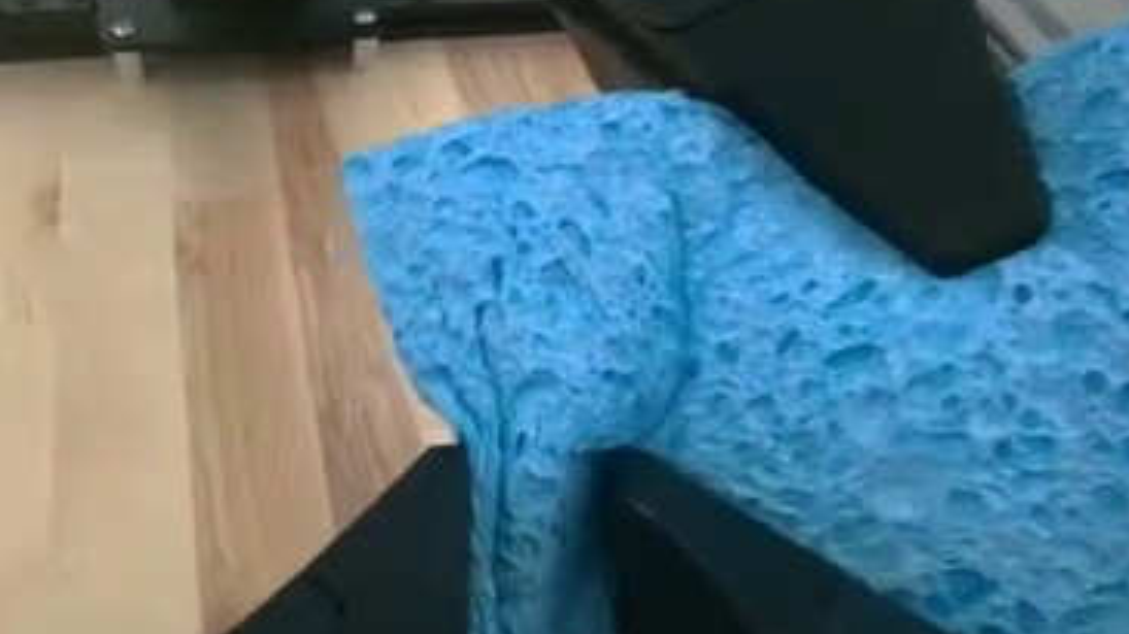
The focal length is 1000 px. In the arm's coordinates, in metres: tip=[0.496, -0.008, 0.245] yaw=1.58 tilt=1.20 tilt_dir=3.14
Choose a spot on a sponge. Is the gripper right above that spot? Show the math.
Sponge: at (815, 453)
Going straight down, the gripper lands at: (539, 485)
Gap right in the image ≈ 0.029 m
Gap up in the image ≈ 0.002 m
Image right, in the arm's axes = (cos(yaw), sin(yaw)) = (cos(1.58), sin(1.58)) = (-0.009, 1.000)
Image up, in the arm's axes = (-sin(yaw), cos(yaw)) = (-1.000, -0.009)
Move = gap right × image right + gap up × image up = 0.029 × (-0.009, 1.000) + 0.002 × (-1.000, -0.009) = (-0.002, 0.029) m
Target = tip + move = (0.496, -0.008) + (-0.002, 0.029) = (0.494, 0.021) m
Length of the move = √((-0.002)² + 0.029²) = 0.029 m
Lined up (within 0.02 m)? 0.029 ≥ 0.02, so no
